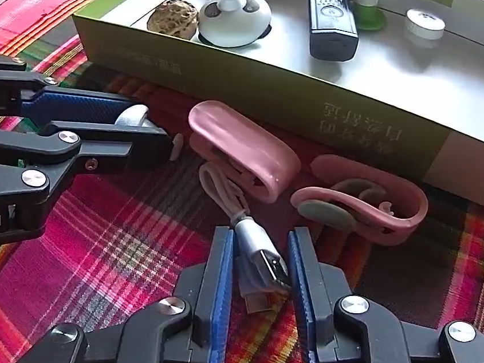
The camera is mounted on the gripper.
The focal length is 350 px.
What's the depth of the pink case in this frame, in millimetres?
130 millimetres
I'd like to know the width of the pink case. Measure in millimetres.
22 millimetres
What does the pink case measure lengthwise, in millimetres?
48 millimetres
